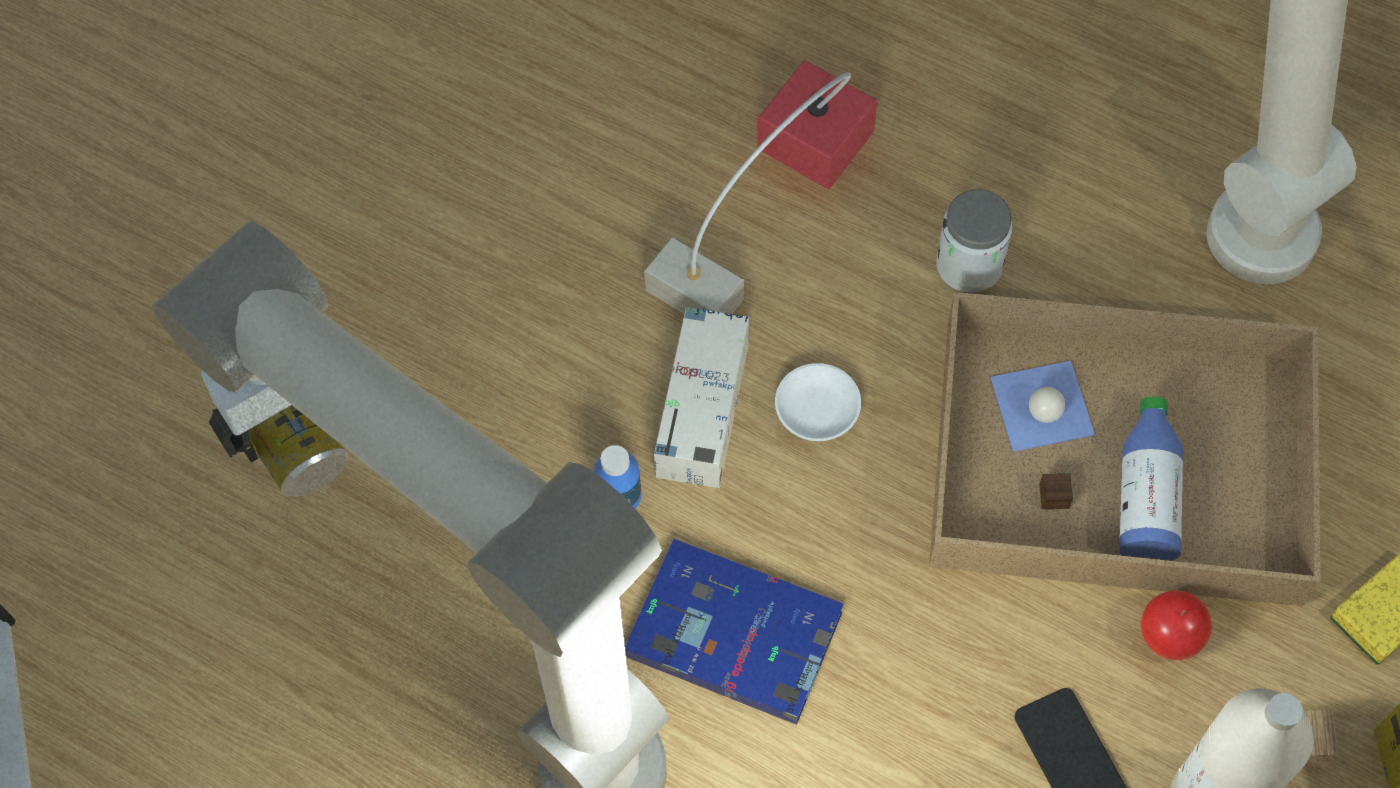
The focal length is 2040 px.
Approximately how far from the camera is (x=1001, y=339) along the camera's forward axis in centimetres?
232.6

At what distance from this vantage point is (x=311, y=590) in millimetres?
2213

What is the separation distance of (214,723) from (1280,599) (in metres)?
1.139

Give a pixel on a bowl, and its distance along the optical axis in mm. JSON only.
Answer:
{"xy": [818, 402], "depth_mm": 2295}

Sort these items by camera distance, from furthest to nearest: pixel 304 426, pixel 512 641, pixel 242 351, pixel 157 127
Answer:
pixel 157 127
pixel 512 641
pixel 304 426
pixel 242 351

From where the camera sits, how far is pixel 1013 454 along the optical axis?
2.264 meters

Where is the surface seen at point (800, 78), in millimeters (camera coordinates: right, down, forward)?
(118, -372, 2404)

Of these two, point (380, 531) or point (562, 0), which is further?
point (562, 0)

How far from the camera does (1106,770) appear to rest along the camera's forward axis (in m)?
2.103

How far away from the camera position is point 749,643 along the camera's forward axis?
7.050 feet

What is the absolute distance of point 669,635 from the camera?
2154 mm

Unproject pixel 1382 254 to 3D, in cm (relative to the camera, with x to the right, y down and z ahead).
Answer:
(79.3, -16.2, 236.8)

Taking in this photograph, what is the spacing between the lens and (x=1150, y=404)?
2.237 metres

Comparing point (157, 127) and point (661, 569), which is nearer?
point (661, 569)

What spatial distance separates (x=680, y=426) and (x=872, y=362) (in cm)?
25.1

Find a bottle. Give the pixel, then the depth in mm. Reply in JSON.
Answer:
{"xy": [1152, 486], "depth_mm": 2175}

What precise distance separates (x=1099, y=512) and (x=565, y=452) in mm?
593

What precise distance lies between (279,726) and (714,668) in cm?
46.3

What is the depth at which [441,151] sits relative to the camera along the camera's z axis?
8.049 ft
